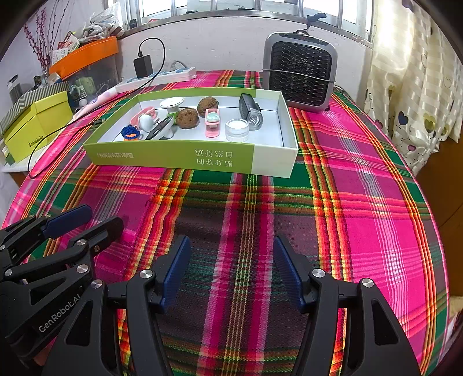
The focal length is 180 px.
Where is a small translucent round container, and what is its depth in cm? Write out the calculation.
Location: (237, 128)
Endpoints: (225, 130), (249, 130)
Apparent size = 249 - 225 = 24 px
Actual size ≈ 2.7 cm
Distance from the camera = focal length · actual size / apparent size = 180 · 2.7 / 24 = 20.3 cm
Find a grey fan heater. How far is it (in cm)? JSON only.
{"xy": [299, 63], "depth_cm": 19.6}
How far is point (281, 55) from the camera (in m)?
0.198
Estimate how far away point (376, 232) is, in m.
0.122
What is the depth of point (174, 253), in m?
0.087
